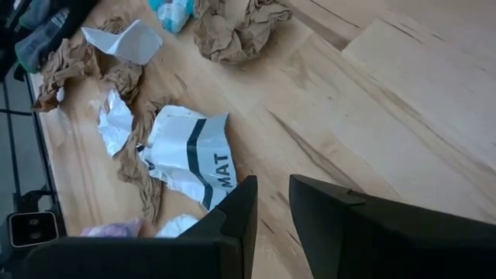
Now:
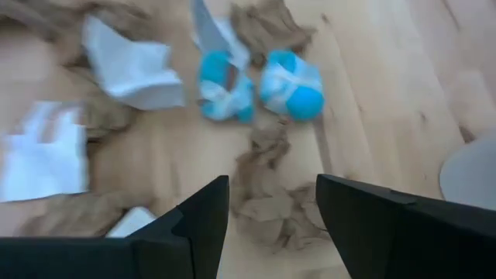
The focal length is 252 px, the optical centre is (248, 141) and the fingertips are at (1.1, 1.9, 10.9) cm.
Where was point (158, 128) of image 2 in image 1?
[158, 64]
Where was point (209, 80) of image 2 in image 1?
[159, 7]
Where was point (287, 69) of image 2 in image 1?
out of view
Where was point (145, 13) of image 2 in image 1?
[116, 17]
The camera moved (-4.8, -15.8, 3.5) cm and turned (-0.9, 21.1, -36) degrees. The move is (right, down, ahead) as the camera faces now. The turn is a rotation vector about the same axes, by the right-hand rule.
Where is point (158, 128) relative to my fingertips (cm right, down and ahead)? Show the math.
In image 1: (158, 64)
Lens distortion: small
With the camera's turn undone = (158, 64) rotated by (0.9, -21.1, 36) degrees = (122, -32)
Parallax in y = -32 - 128 = -160 px
Pixels from centre = -32 - 141 = -173 px
Depth = (focal length * move down - pixels from centre * move ahead) / parallax = (252 * (-15.8) - (-173) * 3.5) / (-160) = (-3981.6 - (-605.5)) / (-160) = -3376.1 / (-160) = 21.1 cm
Right of the camera = (x - centre x) * depth / focal length = (158 - 248) * 21.1 / 252 = -7.5 cm
Down from the camera = (y - centre y) * depth / focal length = (128 - 141) * 21.1 / 252 = -1.1 cm
From the fingertips = (right, down, depth) - fingertips = (-7.5, -1.1, 21.1) - (1.1, 1.9, 10.9) = (-8.6, -3.0, 10.2) cm
Is that point where the fingertips would close? no
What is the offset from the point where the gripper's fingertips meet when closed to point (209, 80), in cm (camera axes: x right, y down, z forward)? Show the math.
In image 1: (159, 7)
Lens distortion: small
With the camera's turn undone = (159, 7) rotated by (0.9, -21.1, 36) degrees = (164, -80)
Parallax in y = -80 - 80 = -160 px
Pixels from centre = -80 - 141 = -221 px
Depth = (focal length * move down - pixels from centre * move ahead) / parallax = (252 * (-15.8) - (-221) * 3.5) / (-160) = (-3981.6 - (-773.5)) / (-160) = -3208.1 / (-160) = 20.1 cm
Right of the camera = (x - centre x) * depth / focal length = (209 - 248) * 20.1 / 252 = -3.1 cm
Down from the camera = (y - centre y) * depth / focal length = (80 - 141) * 20.1 / 252 = -4.9 cm
From the fingertips = (right, down, depth) - fingertips = (-3.1, -4.9, 20.1) - (1.1, 1.9, 10.9) = (-4.2, -6.8, 9.2) cm
Is that point where the fingertips would close? no
